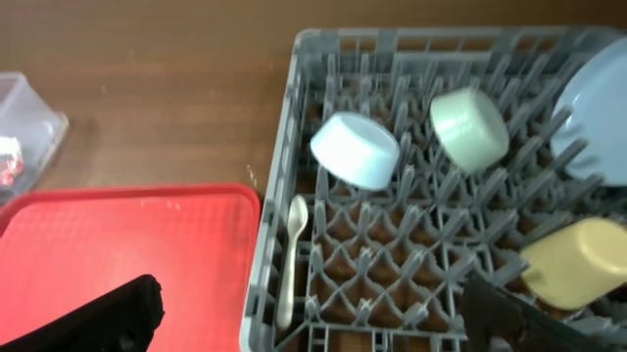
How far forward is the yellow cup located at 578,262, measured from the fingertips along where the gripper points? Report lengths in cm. 17.0 cm forward.
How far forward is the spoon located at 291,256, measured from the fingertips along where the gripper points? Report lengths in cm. 23.9 cm forward.
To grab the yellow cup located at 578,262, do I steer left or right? Right.
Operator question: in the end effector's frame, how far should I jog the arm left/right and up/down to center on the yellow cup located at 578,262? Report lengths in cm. It's 25.7 cm right and 13.1 cm down in the gripper's frame.
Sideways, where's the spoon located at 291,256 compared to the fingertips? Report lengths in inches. It comes to 1.0 in left.
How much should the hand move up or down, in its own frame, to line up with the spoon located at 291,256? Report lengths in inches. The TCP, moving up or down in the gripper's frame to center on the spoon located at 291,256, needs to go 7.1 in down.
